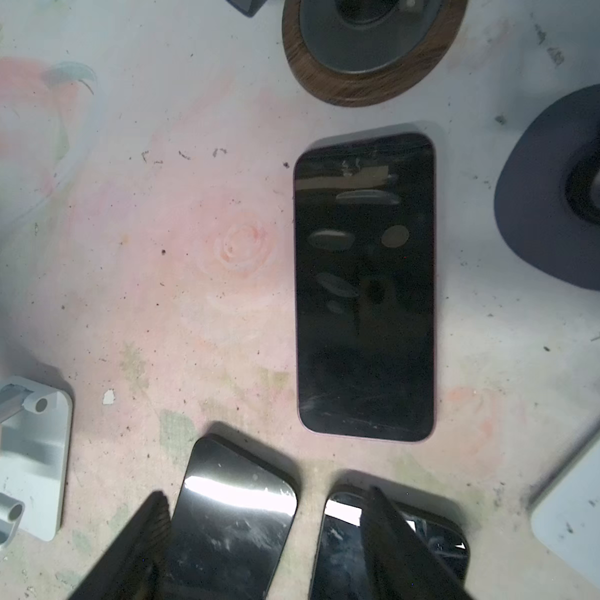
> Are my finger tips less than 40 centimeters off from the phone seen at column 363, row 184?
yes
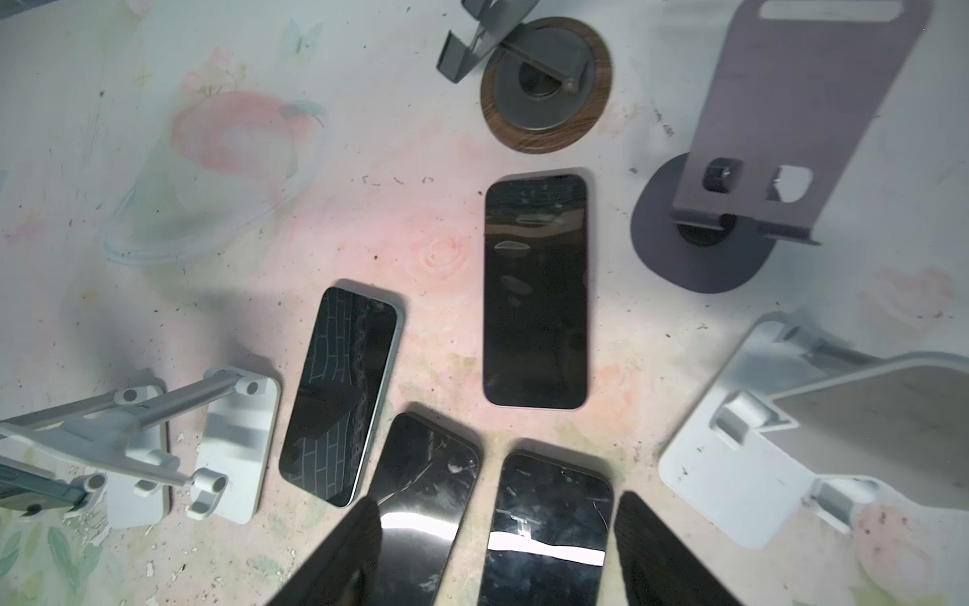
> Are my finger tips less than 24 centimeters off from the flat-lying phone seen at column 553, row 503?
yes
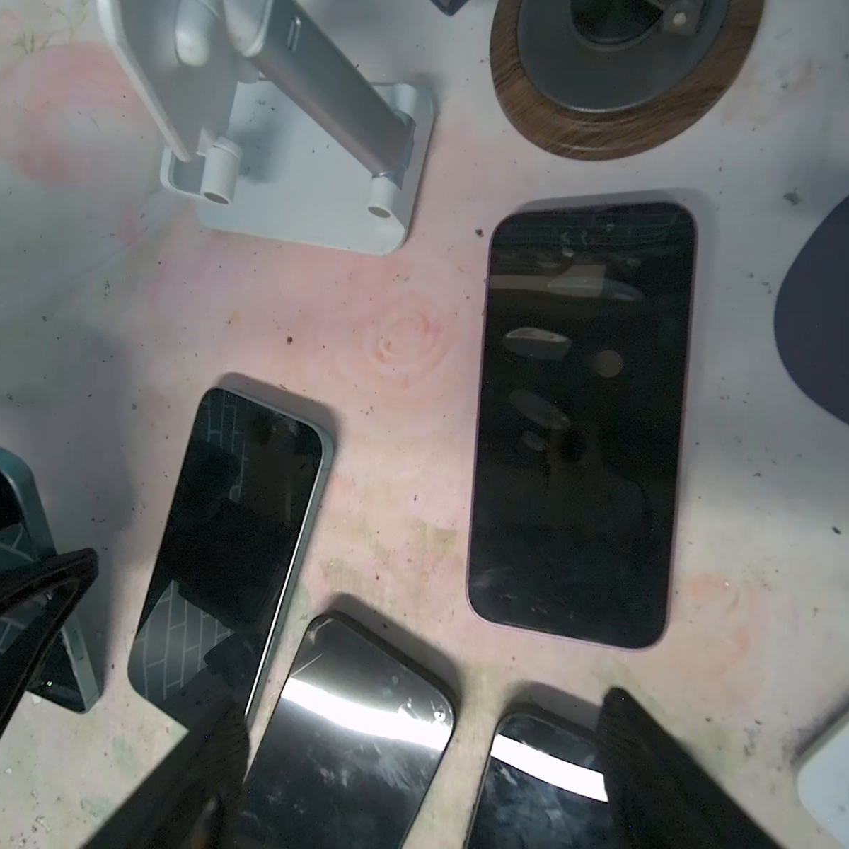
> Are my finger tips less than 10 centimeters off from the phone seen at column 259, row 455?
no
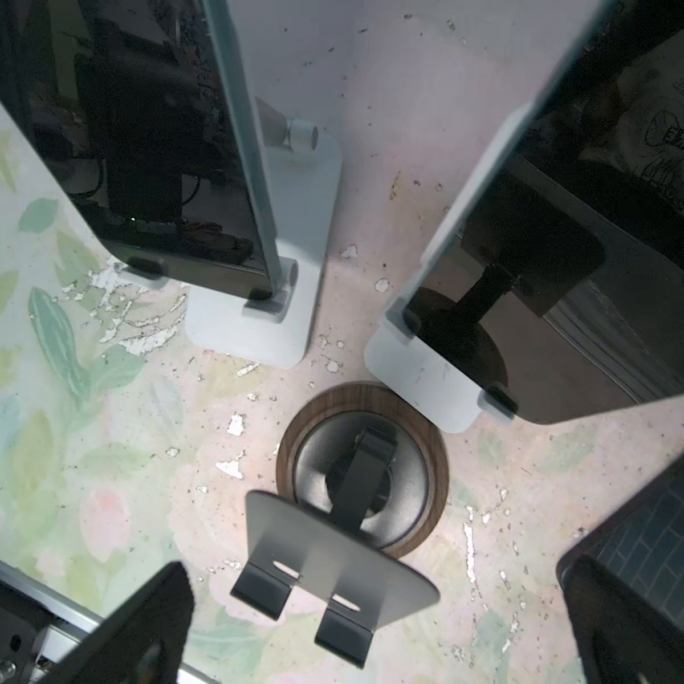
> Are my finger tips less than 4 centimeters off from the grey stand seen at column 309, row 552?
no
